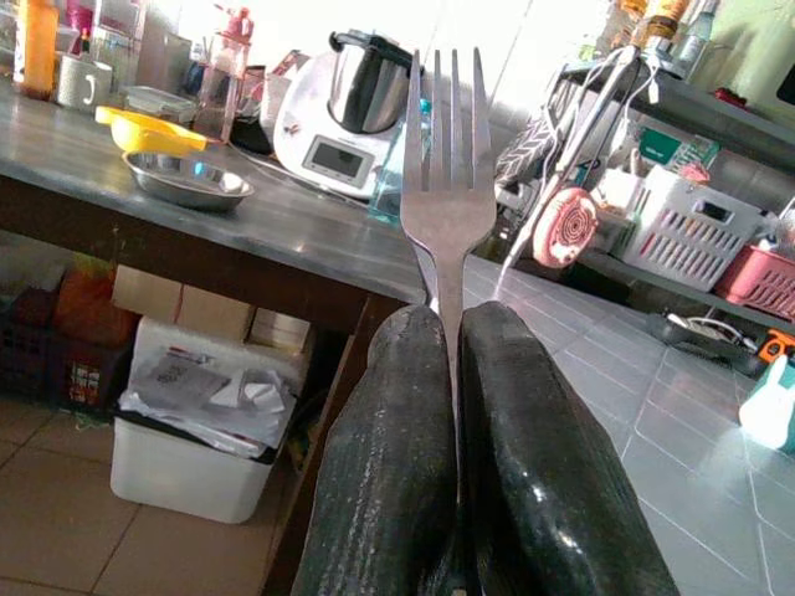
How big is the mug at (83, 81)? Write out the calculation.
Actual size ≈ 8.3 cm
Edge pixels: (80, 109), (87, 60)
Apparent size = √((87 − 80)² + (109 − 60)²) = 49 px
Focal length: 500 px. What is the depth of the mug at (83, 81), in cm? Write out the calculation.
Distance = focal length × actual size ÷ apparent size = 500 × 8.3 ÷ 49 = 84.7 cm
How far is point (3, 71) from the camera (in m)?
0.944
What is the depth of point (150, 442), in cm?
96.2
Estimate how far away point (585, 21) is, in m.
1.186
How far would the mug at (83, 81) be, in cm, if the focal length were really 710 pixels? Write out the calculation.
Distance = focal length × actual size ÷ apparent size = 710 × 8.3 ÷ 49 = 120.3 cm
